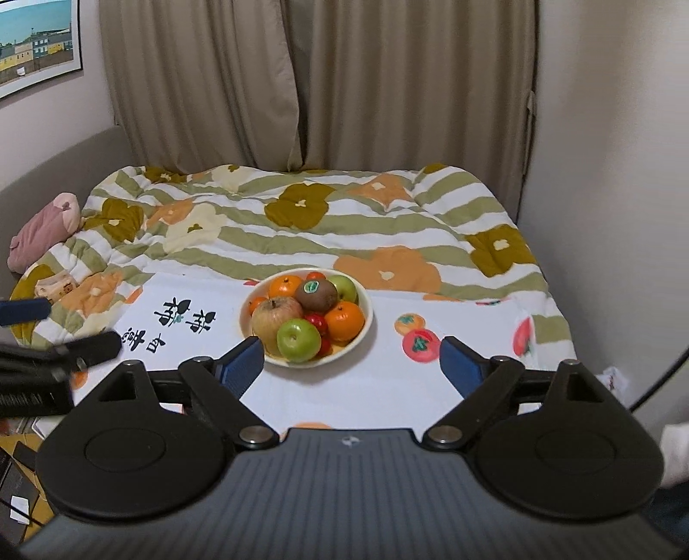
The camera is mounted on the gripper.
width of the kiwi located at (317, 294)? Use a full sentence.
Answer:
The breadth of the kiwi located at (317, 294) is about 5.2 centimetres.
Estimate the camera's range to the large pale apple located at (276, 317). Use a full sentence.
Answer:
Measured from the camera, the large pale apple located at (276, 317) is 40.1 centimetres away.
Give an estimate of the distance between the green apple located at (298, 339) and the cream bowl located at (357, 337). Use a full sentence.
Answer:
Going straight from the green apple located at (298, 339) to the cream bowl located at (357, 337) covers 8.4 centimetres.
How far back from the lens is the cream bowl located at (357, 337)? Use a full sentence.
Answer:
The camera is separated from the cream bowl located at (357, 337) by 41.2 centimetres.
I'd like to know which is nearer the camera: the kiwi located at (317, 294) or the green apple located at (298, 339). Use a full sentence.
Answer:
Between the kiwi located at (317, 294) and the green apple located at (298, 339), the one closer to the camera is the green apple.
